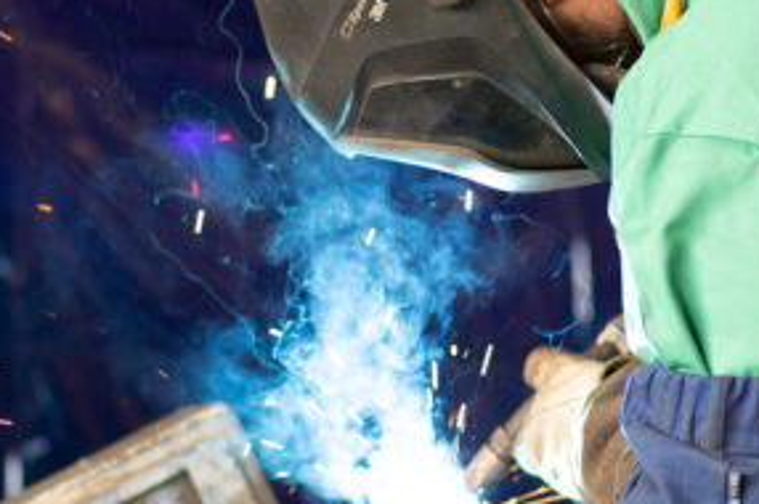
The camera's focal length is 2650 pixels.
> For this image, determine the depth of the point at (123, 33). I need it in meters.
2.48
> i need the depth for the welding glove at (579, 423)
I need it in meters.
2.10
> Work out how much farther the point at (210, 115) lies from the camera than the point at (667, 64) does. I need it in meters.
0.53
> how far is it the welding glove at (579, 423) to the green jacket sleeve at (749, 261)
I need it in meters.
0.34
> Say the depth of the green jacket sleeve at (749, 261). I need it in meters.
1.79
